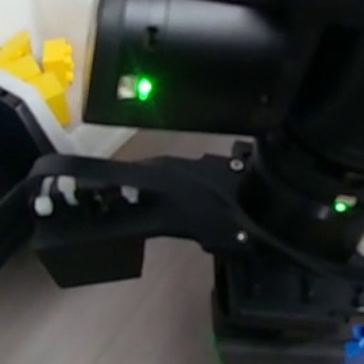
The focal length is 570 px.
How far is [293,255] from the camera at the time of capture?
0.697ft

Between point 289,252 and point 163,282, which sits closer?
point 289,252

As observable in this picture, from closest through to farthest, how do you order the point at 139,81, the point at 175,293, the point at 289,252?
the point at 139,81 → the point at 289,252 → the point at 175,293

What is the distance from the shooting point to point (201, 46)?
145mm

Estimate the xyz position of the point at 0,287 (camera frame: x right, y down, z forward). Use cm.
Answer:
(-12.0, 6.5, 34.2)

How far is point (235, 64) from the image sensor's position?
0.487 feet

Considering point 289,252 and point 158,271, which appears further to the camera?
point 158,271

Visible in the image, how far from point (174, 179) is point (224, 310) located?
0.06 metres

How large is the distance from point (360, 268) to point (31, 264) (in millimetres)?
220

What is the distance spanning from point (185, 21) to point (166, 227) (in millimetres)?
98

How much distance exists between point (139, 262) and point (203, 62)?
0.11 meters

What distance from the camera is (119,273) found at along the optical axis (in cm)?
23.8

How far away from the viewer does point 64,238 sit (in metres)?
0.23

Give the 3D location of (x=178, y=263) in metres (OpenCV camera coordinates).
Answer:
(-0.003, 0.050, 0.350)

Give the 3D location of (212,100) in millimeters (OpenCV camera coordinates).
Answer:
(8, -22, 154)

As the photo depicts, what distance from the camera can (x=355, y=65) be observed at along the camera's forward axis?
0.16m

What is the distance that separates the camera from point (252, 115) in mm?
159

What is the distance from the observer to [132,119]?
0.506 feet

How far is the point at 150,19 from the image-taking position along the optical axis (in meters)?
0.14

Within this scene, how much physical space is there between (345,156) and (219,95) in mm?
54

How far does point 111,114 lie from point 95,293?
0.680 ft

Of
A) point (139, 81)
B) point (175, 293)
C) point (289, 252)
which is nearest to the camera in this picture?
point (139, 81)
